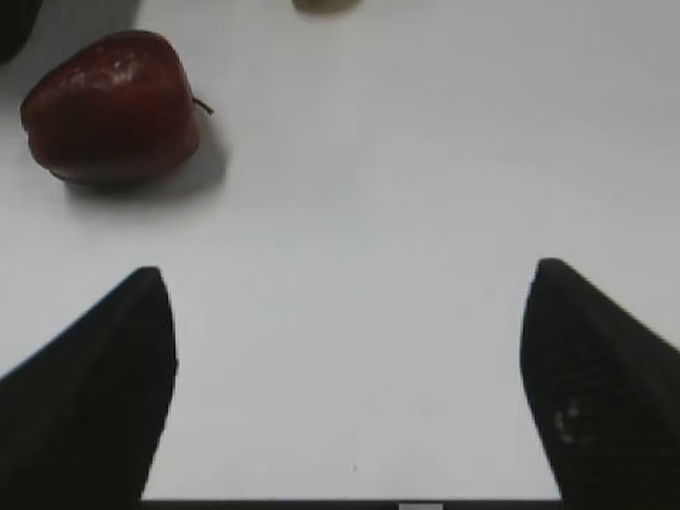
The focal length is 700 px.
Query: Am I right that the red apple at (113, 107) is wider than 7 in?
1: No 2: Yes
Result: 1
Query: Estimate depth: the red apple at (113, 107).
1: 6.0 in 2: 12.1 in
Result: 2
